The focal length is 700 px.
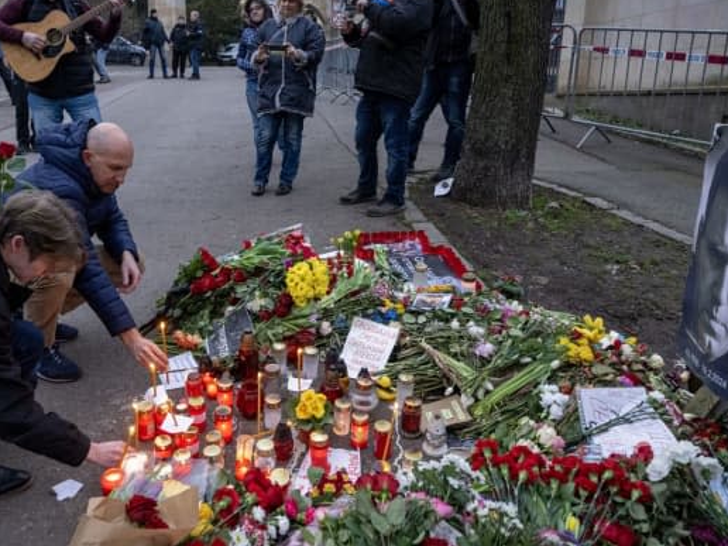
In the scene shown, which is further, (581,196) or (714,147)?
(581,196)

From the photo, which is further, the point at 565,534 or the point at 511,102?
the point at 511,102

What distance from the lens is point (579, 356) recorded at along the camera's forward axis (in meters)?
3.46

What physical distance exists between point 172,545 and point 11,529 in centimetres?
87

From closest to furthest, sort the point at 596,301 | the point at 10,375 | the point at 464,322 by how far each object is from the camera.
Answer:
the point at 10,375
the point at 464,322
the point at 596,301

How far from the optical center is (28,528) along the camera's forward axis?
2.52m

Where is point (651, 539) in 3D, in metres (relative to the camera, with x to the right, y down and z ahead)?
(0.84, 0.78, 2.19)

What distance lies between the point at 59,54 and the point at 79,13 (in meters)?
0.57

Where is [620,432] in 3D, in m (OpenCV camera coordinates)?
(1.00, 0.63, 2.90)

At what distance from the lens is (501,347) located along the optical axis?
11.9 feet

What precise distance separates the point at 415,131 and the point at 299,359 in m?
4.20

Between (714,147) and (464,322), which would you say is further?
(464,322)

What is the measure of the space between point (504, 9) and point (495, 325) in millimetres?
3386

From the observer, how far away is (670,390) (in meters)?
3.47

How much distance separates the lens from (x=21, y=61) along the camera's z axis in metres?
5.84

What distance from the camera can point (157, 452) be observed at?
285cm

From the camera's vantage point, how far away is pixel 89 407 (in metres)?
3.35

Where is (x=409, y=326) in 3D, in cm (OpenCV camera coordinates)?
(24, 29, 386)

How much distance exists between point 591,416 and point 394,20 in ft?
12.4

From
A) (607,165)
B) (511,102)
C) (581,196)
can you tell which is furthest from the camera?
(607,165)

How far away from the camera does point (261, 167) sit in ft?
23.1

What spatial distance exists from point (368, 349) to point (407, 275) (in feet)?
2.82

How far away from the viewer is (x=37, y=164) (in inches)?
134
